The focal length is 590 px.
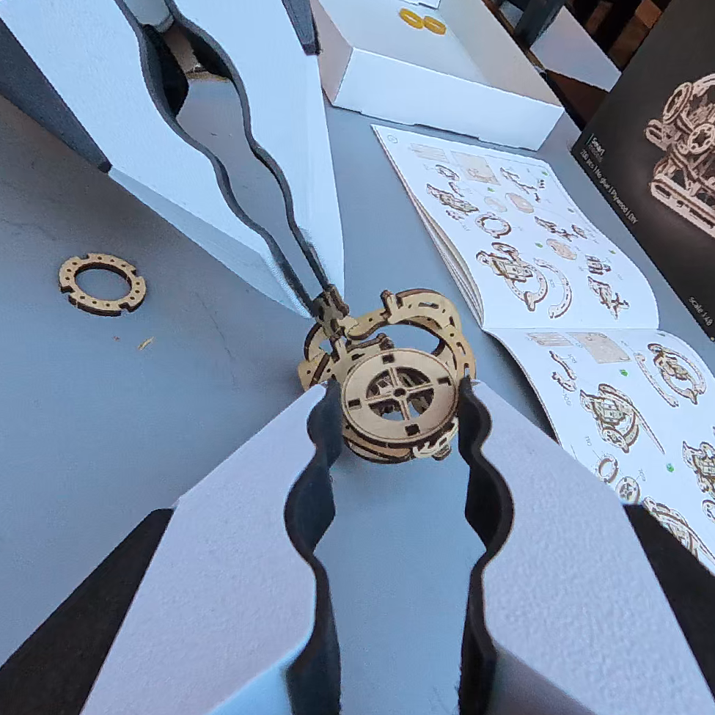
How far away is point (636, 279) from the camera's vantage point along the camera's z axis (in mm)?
352

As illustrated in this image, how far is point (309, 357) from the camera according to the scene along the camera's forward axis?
18.8cm

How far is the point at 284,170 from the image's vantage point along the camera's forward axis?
0.170m

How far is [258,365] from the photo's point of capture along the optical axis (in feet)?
0.715

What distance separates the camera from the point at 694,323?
0.375 meters

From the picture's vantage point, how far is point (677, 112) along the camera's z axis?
38.8cm

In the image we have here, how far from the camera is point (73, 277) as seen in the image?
209 mm

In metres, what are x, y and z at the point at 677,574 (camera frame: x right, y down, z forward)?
(0.045, 0.030, 0.074)

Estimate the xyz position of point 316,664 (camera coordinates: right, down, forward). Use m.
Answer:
(-0.005, 0.038, 0.068)

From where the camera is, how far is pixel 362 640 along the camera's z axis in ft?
0.538

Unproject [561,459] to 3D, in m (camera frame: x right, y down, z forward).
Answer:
(0.037, 0.019, 0.100)

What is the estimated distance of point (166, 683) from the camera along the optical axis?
0.065 metres
